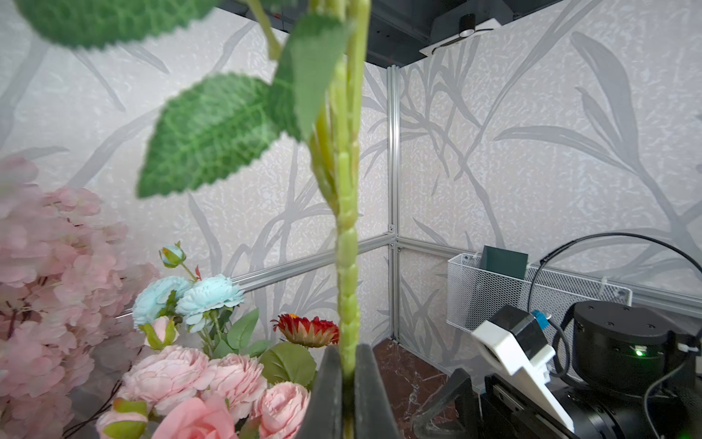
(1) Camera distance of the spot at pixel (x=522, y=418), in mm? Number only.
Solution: 211
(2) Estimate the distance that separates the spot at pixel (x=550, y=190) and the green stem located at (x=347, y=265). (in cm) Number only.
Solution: 72.1
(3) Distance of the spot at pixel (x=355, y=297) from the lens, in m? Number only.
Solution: 0.075
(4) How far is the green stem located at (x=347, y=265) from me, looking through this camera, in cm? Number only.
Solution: 7.1
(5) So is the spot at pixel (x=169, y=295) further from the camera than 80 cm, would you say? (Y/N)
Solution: N
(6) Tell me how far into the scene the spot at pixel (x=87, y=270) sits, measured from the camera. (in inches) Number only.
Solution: 13.1
